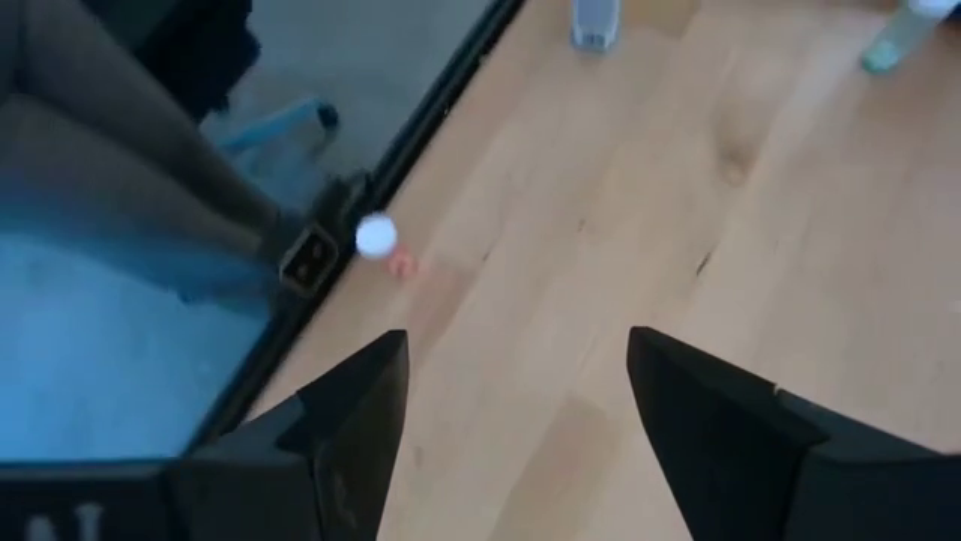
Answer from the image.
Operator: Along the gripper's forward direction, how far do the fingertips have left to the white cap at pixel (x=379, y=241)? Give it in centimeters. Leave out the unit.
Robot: 20.7
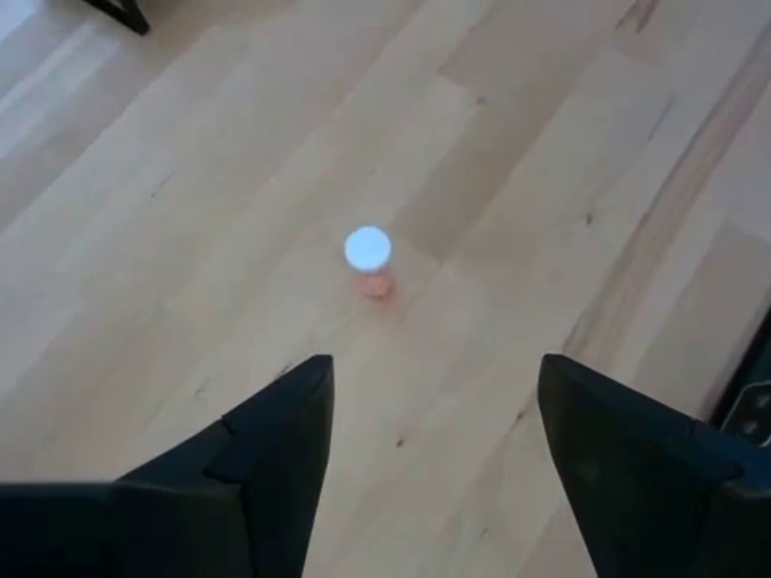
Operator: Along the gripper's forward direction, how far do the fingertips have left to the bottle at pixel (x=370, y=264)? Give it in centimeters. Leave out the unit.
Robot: 18.7
